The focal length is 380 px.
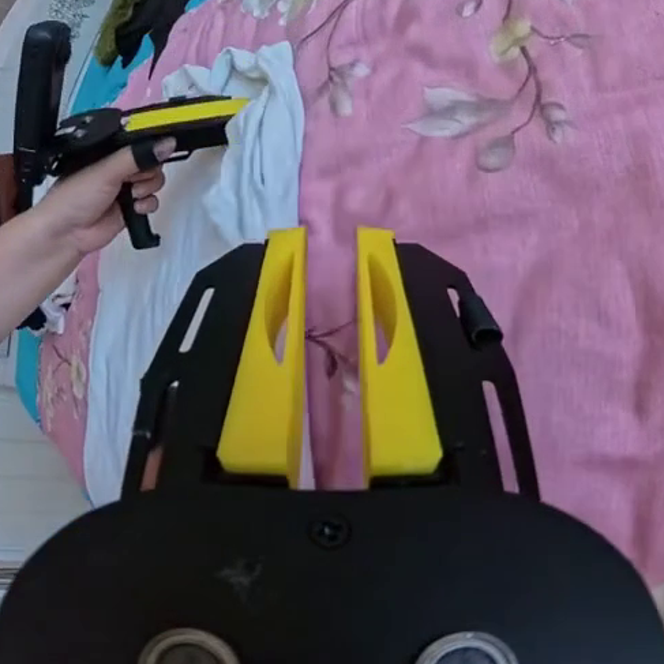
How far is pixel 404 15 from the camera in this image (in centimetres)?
19.3

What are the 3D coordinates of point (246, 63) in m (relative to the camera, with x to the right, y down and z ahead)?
(-0.080, -0.234, 0.278)

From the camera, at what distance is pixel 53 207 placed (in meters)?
0.227

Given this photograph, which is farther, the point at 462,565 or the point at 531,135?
the point at 531,135

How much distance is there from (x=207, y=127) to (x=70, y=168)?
0.365 feet

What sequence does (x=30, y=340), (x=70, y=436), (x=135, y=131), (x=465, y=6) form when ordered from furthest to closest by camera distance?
(x=30, y=340) → (x=70, y=436) → (x=135, y=131) → (x=465, y=6)

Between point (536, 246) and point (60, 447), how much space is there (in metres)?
0.918

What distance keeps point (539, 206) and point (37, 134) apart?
0.310 meters

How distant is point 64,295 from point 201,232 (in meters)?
0.526

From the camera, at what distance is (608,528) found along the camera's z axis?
12.5 centimetres

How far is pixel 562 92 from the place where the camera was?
138mm

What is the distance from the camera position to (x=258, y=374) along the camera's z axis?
0.078 metres

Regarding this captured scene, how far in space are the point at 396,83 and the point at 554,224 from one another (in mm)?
135

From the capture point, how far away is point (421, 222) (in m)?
0.188

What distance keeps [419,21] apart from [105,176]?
246 mm

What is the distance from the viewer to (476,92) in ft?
0.556

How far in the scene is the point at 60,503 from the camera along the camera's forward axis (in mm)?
1507

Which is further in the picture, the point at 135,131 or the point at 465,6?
the point at 135,131

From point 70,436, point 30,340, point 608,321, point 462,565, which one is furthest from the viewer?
point 30,340

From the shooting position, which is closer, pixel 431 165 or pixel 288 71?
pixel 431 165

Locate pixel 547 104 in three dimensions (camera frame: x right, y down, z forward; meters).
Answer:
(0.106, -0.103, 0.144)

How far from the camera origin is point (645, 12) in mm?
103

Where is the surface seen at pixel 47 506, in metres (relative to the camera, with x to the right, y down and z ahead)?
(-1.301, 0.905, 1.458)
